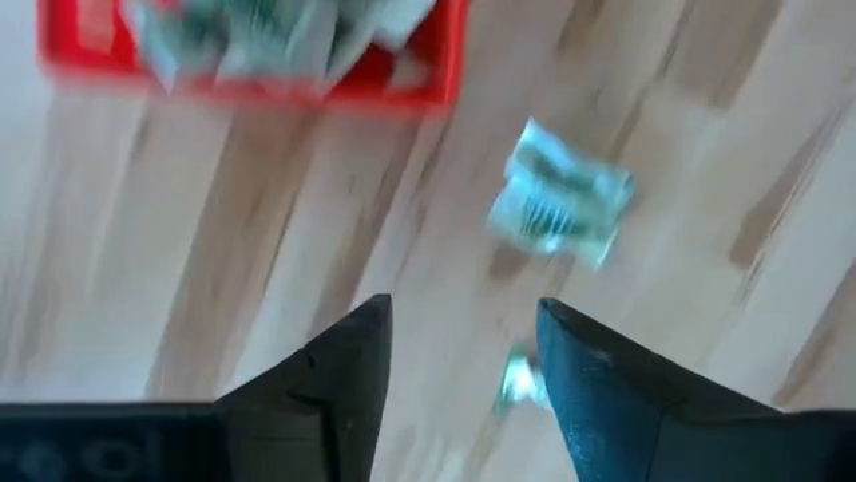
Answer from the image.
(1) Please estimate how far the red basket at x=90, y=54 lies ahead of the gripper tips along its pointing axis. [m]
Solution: Approx. 0.078 m.
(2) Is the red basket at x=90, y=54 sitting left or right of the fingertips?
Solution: Left.
